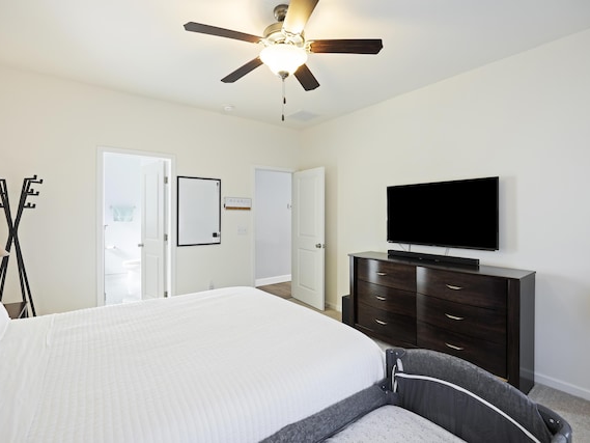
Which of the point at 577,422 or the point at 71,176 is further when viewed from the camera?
the point at 71,176

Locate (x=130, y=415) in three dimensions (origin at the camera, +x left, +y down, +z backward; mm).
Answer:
(539, 632, -961)

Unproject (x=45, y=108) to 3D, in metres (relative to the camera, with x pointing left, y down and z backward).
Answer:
(2.57, -1.16, -3.00)

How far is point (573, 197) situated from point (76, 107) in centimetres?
470

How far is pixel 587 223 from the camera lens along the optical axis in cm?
233

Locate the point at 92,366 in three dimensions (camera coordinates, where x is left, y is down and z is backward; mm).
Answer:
(861, 617, -1249)

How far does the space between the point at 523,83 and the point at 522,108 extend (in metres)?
0.21

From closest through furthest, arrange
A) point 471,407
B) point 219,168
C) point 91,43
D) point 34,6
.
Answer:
point 471,407 → point 34,6 → point 91,43 → point 219,168

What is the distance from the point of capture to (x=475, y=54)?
265cm

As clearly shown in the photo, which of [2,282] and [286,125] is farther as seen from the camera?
[286,125]

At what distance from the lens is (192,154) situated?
3.94m

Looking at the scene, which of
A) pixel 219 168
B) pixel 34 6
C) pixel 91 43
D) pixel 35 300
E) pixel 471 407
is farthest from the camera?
pixel 219 168

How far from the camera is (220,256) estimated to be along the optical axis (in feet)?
13.8

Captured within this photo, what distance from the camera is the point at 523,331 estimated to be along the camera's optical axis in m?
2.30

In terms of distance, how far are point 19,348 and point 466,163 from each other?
3.61 m

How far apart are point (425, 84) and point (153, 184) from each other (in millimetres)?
3532

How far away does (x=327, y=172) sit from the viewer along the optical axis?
454 cm

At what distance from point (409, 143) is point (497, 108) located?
2.92ft

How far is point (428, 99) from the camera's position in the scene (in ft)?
10.8

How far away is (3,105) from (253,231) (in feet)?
9.98

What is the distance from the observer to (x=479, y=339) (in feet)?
7.99

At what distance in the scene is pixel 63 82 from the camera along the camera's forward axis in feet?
10.1

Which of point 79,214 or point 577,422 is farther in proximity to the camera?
point 79,214
